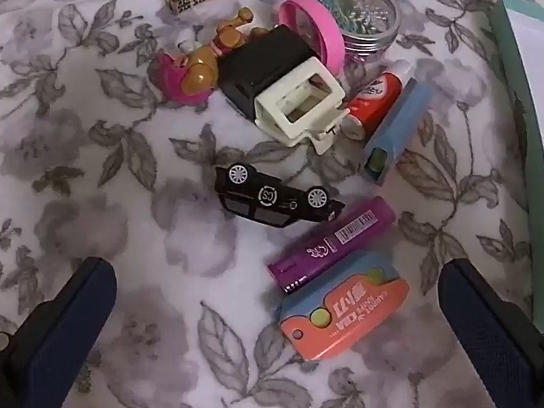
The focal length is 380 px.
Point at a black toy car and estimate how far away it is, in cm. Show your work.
Pixel: (277, 199)
Endpoints: (214, 182), (333, 217)
Size in the image = sqrt((333 - 214)^2 + (217 - 182)^2) = 124 px
Actual size: about 6.7 cm
Distance = focal length * actual size / size in the image = 380 * 6.7 / 124 = 20.5 cm
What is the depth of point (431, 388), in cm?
18.1
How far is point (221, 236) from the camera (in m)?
0.220
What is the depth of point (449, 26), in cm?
30.5
